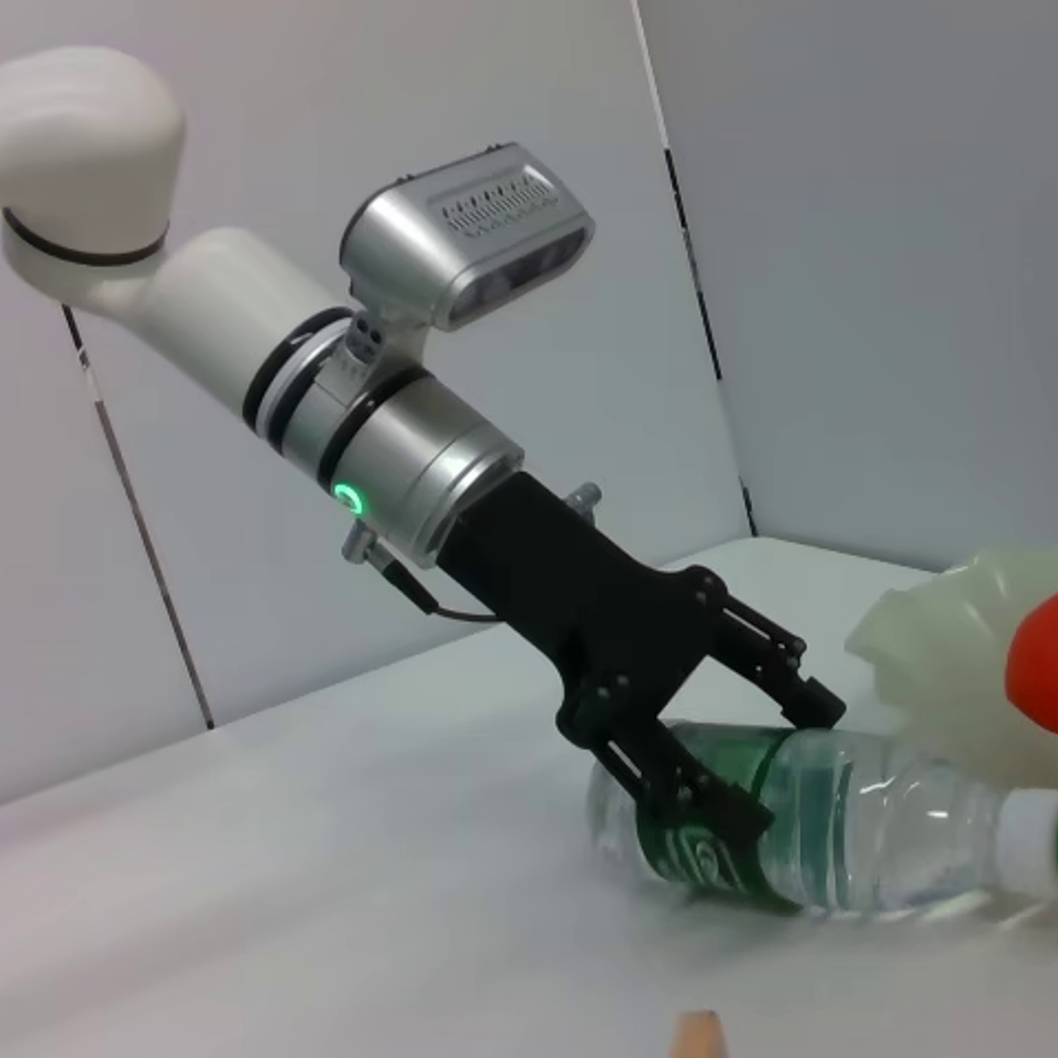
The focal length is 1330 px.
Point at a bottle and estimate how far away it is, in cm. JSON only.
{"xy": [880, 832], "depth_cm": 44.0}
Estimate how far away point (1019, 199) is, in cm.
65.7
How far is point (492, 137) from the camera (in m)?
0.873
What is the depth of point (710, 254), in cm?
92.8
